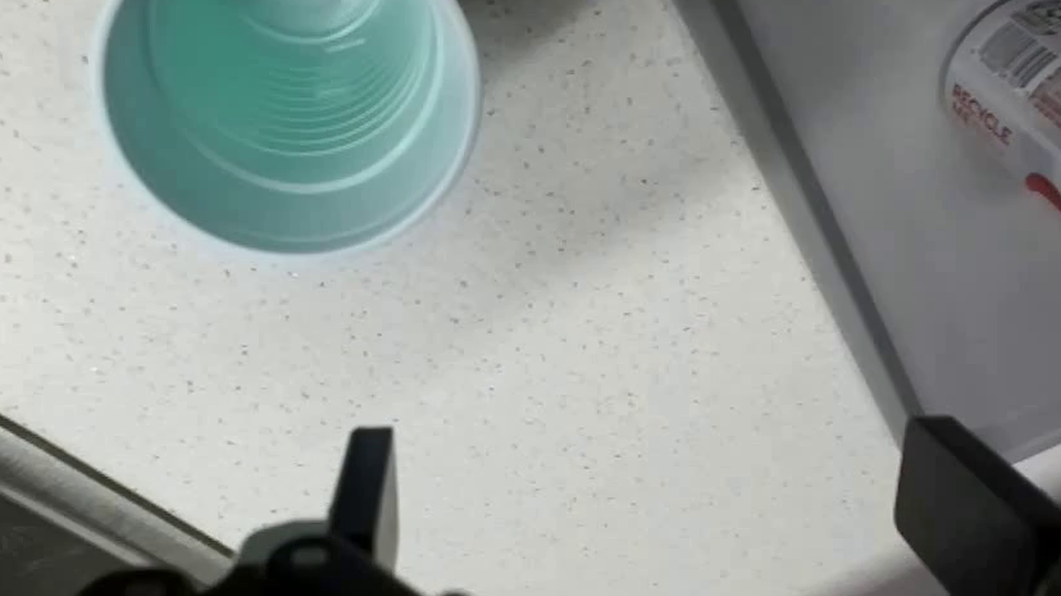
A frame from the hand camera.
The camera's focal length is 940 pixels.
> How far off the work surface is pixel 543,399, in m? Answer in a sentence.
It's 0.000 meters up.
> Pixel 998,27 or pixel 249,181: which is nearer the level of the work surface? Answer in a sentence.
Pixel 998,27 is lower.
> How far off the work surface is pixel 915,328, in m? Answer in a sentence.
It's 0.000 meters up.
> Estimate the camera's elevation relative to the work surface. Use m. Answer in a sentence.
It's 0.335 meters up.
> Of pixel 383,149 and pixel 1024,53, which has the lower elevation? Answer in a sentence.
Pixel 1024,53 is lower.
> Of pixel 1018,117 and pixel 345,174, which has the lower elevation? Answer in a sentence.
Pixel 1018,117 is lower.
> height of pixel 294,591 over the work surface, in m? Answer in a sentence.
Its height is 0.267 meters.
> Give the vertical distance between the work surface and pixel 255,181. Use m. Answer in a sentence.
Its height is 0.092 meters.
